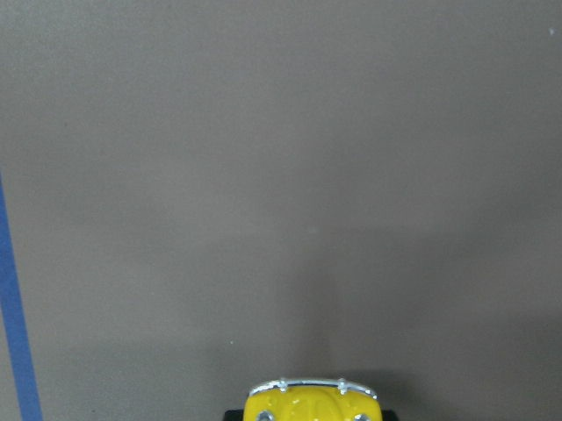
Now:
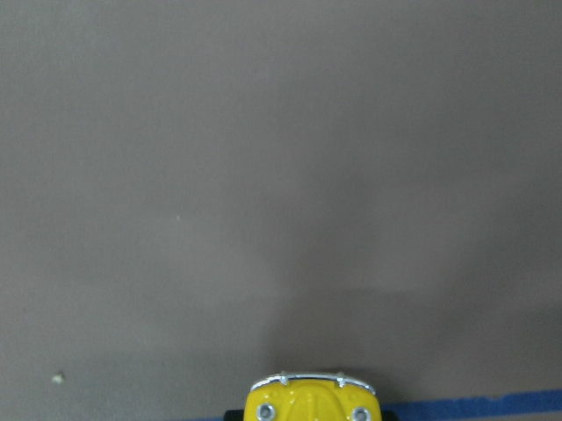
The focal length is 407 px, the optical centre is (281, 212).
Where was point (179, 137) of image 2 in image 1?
[236, 274]
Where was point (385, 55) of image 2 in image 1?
[416, 217]
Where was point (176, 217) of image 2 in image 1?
[229, 339]
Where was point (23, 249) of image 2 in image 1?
[94, 360]
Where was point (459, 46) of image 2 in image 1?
[479, 211]
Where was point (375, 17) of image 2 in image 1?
[409, 185]
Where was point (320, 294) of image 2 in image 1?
hidden
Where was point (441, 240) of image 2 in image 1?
[456, 368]
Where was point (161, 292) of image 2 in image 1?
[212, 401]
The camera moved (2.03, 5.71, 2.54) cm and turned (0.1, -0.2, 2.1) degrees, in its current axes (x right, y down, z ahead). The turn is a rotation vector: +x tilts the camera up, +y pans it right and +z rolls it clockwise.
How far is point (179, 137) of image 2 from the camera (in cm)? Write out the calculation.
In image 1: (236, 274)
Lens distortion: small
Corrected for the turn = (236, 274) rotated by (-0.1, 0.2, -2.1) degrees = (240, 276)
Shift in y = 276 − 137 = 139 px
Pixels from centre = 276 − 212 = 64 px
Depth = (focal length × move down − pixels from centre × move ahead) ÷ shift = (407 × 5.71 − 64 × 2.54) ÷ 139 = (2323.97 − 162.56) ÷ 139 = 2161.41 ÷ 139 = 15.5 cm
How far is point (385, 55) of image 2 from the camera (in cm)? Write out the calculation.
In image 1: (416, 217)
Lens distortion: small
Corrected for the turn = (416, 217) rotated by (-0.1, 0.2, -2.1) degrees = (418, 213)
Shift in y = 213 − 55 = 158 px
Pixels from centre = 213 − 212 = 1 px
Depth = (focal length × move down − pixels from centre × move ahead) ÷ shift = (407 × 5.71 − 1 × 2.54) ÷ 158 = (2323.97 − 2.54) ÷ 158 = 2321.43 ÷ 158 = 14.7 cm
